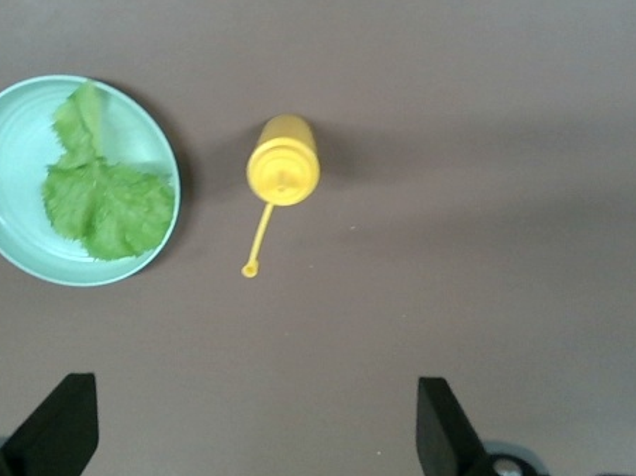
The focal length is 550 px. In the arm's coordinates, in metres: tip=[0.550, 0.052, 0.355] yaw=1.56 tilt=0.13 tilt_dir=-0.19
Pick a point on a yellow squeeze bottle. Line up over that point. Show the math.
Yellow squeeze bottle: at (284, 166)
Spot straight below the gripper: (286, 202)
Gap right in the image: about -0.001 m
Gap up in the image: about 0.025 m
Image right, in the arm's axes = (cos(yaw), sin(yaw)) = (cos(1.56), sin(1.56)) = (0.011, 1.000)
Image up, in the arm's axes = (-sin(yaw), cos(yaw)) = (-1.000, 0.011)
Move = gap right * image right + gap up * image up = -0.001 * (0.011, 1.000) + 0.025 * (-1.000, 0.011) = (-0.025, -0.001) m
Target = tip + move = (0.550, 0.052) + (-0.025, -0.001) = (0.525, 0.051) m
Length of the move = sqrt((-0.025)^2 + (-0.001)^2) = 0.025 m
Lined up before the move (within 0.02 m)? 0.025 >= 0.02, so no
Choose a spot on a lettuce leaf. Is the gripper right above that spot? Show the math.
Lettuce leaf: at (107, 206)
Spot straight below the gripper: (286, 202)
Gap right in the image: about -0.172 m
Gap up in the image: about -0.039 m
Image right, in the arm's axes = (cos(yaw), sin(yaw)) = (cos(1.56), sin(1.56)) = (0.011, 1.000)
Image up, in the arm's axes = (-sin(yaw), cos(yaw)) = (-1.000, 0.011)
Move = gap right * image right + gap up * image up = -0.172 * (0.011, 1.000) + (-0.039) * (-1.000, 0.011) = (0.037, -0.172) m
Target = tip + move = (0.550, 0.052) + (0.037, -0.172) = (0.587, -0.120) m
Length of the move = sqrt(0.037^2 + (-0.172)^2) = 0.176 m
Lined up (within 0.02 m)? 0.176 >= 0.02, so no
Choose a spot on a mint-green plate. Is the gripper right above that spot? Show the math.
Mint-green plate: at (10, 147)
Spot straight below the gripper: (286, 202)
Gap right in the image: about -0.262 m
Gap up in the image: about 0.017 m
Image right, in the arm's axes = (cos(yaw), sin(yaw)) = (cos(1.56), sin(1.56)) = (0.011, 1.000)
Image up, in the arm's axes = (-sin(yaw), cos(yaw)) = (-1.000, 0.011)
Move = gap right * image right + gap up * image up = -0.262 * (0.011, 1.000) + 0.017 * (-1.000, 0.011) = (-0.020, -0.262) m
Target = tip + move = (0.550, 0.052) + (-0.020, -0.262) = (0.530, -0.210) m
Length of the move = sqrt((-0.020)^2 + (-0.262)^2) = 0.263 m
Lined up (within 0.02 m)? 0.263 >= 0.02, so no
